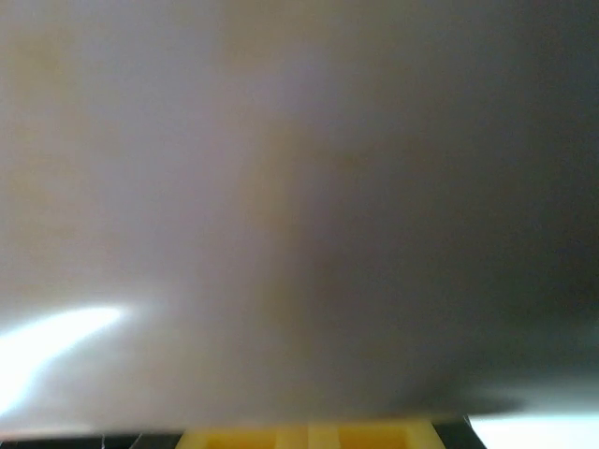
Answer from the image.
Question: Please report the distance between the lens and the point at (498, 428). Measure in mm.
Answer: Close to 157 mm.

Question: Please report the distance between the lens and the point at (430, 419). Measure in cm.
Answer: 6 cm.

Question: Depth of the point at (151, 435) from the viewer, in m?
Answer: Approximately 0.06 m.

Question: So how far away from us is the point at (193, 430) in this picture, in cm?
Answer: About 6 cm from the camera.

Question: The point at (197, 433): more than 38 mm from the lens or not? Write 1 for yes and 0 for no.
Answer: 1

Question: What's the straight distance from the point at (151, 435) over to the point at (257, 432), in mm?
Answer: It's about 16 mm.

